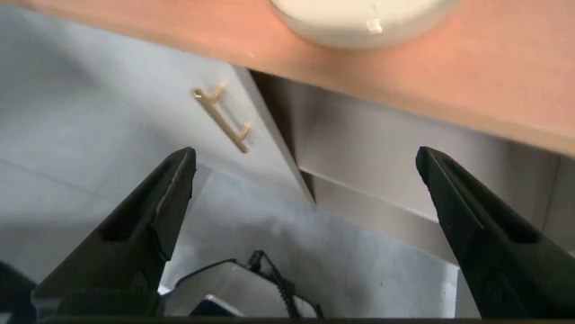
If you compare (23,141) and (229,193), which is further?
(229,193)

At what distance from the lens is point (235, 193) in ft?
3.382

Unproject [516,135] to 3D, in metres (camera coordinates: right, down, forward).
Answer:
(0.136, -0.015, 0.174)

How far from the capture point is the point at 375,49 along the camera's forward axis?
215 mm

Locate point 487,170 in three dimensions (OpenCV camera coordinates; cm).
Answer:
(34.6, 1.7, 50.7)

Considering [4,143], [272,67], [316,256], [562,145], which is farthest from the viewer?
[316,256]

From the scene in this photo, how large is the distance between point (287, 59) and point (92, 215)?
0.697 m

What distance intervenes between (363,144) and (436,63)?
382 mm

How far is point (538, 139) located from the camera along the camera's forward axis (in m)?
0.169

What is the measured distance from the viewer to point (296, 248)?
92.0 cm

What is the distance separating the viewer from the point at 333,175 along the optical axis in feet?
1.858

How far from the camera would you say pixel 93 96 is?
0.567 metres

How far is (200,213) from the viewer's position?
104.1 centimetres

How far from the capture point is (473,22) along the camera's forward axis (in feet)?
0.687

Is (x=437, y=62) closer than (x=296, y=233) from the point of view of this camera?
Yes

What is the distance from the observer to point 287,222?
952mm

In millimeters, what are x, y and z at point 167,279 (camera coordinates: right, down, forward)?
(-414, 408, 1003)

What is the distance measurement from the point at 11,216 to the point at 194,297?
0.379 metres

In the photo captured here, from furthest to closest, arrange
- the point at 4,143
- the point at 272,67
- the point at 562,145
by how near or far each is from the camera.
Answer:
the point at 4,143, the point at 272,67, the point at 562,145

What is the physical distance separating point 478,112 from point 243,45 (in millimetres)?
179

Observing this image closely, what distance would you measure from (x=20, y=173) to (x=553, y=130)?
724mm

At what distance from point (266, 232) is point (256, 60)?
79.2 centimetres
